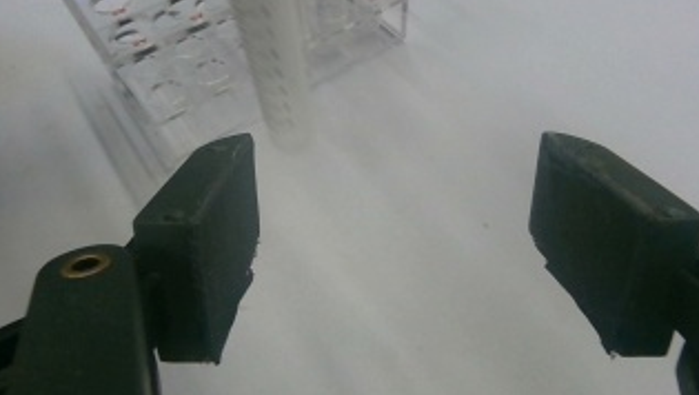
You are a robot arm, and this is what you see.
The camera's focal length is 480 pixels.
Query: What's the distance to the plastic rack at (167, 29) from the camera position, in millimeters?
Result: I'd estimate 197 millimeters.
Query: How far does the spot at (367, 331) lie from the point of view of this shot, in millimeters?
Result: Approximately 192 millimeters.
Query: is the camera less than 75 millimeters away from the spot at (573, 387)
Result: no
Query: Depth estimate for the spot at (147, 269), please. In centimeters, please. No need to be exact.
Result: Estimated at 8 centimeters.
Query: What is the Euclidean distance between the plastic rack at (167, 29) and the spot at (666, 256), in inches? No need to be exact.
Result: 8 inches
